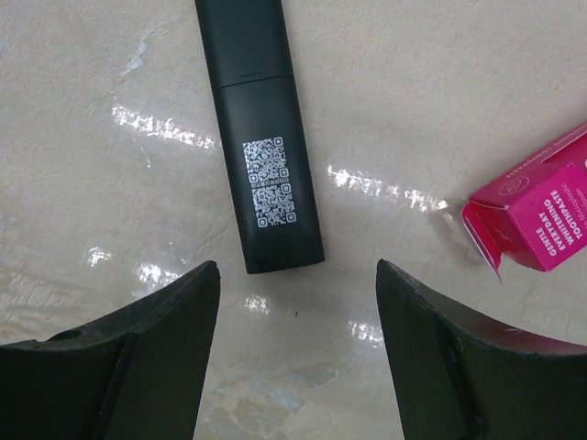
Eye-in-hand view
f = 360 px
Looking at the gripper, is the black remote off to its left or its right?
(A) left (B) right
A
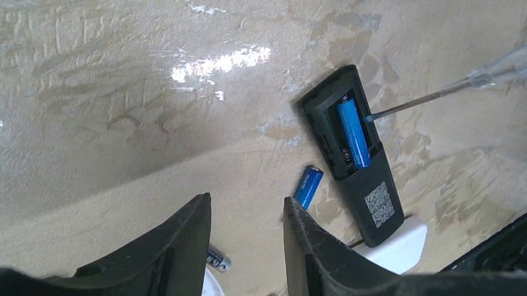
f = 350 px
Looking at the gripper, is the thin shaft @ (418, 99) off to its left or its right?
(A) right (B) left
A
